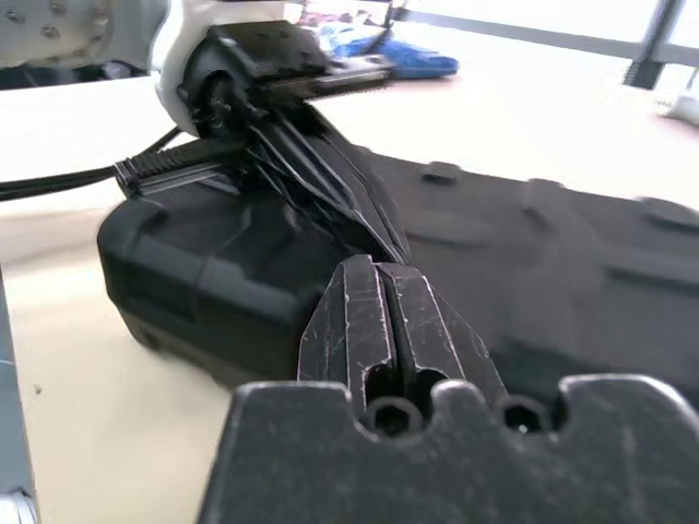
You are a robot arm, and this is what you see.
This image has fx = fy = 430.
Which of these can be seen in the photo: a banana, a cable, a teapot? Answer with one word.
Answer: Cable
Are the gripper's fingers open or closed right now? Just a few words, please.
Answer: Closed, fingertips together
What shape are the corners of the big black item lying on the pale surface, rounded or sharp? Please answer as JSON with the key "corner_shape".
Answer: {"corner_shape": "rounded"}
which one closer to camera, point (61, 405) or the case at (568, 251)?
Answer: Point (61, 405).
